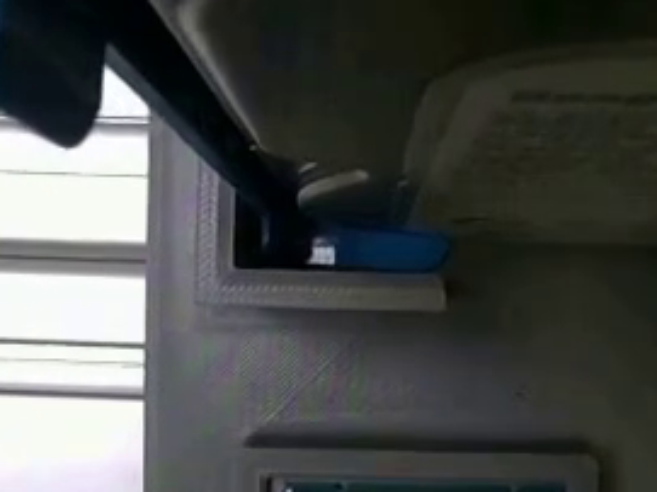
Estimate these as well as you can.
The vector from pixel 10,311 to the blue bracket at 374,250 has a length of 2.7 in.
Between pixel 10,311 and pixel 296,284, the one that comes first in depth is pixel 296,284.
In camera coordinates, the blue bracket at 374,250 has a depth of 5.8 in.
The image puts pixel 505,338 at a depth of 6.3 in.
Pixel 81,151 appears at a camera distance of 6.6 in.
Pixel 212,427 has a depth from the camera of 6.3 in.
